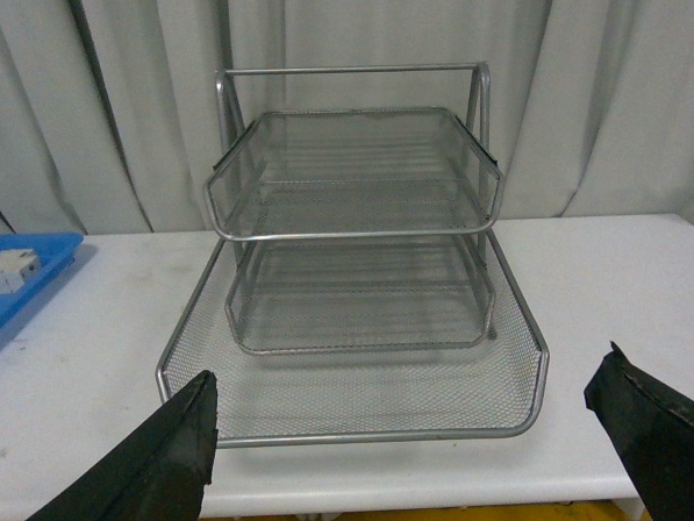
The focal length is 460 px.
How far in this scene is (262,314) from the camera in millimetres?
555

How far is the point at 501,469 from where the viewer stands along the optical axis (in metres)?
0.37

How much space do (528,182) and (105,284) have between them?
2.085ft

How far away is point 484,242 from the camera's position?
1.472ft

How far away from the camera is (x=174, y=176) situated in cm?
69.8

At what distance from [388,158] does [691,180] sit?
18.43 inches

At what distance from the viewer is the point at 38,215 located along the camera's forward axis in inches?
29.05

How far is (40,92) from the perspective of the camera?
2.044 ft

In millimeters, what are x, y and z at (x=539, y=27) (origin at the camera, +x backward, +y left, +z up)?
(-594, -248, 300)

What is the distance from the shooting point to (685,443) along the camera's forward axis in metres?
0.07

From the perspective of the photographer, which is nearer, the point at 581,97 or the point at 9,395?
the point at 9,395

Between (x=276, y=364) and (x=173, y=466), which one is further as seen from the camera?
(x=276, y=364)

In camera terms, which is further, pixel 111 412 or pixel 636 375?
pixel 111 412

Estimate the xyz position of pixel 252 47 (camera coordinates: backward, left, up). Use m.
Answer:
(-0.601, 0.122, 0.276)

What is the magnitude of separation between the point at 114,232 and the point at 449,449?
0.63 meters

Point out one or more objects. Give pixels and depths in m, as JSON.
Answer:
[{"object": "rack", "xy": [357, 275], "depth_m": 0.623}]

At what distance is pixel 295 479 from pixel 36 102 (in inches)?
23.87

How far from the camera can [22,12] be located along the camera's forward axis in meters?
0.57
